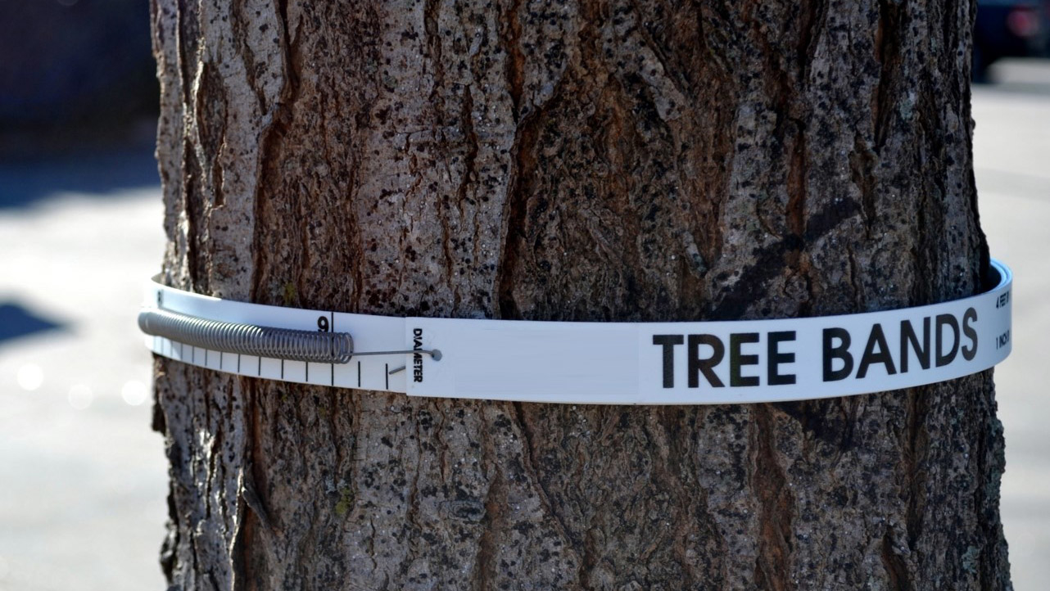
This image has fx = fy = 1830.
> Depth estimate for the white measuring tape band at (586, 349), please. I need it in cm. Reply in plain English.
The camera sees the white measuring tape band at (586, 349) at a depth of 49.4 cm.
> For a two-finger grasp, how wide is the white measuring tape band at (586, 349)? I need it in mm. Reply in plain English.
The span of the white measuring tape band at (586, 349) from edge to edge is 21 mm.
